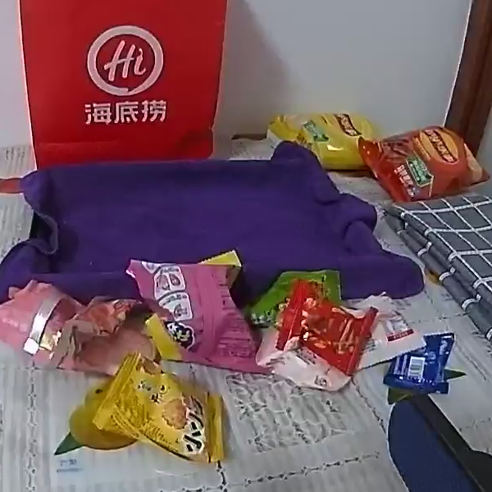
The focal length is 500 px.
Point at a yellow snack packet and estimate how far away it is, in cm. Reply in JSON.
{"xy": [145, 403], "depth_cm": 30.6}
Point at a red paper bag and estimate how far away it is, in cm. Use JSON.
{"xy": [122, 33], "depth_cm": 51.1}
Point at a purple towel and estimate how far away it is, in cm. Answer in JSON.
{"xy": [277, 211], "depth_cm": 56.6}
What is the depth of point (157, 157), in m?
0.63
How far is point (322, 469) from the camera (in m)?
0.31
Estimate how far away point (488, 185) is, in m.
0.77
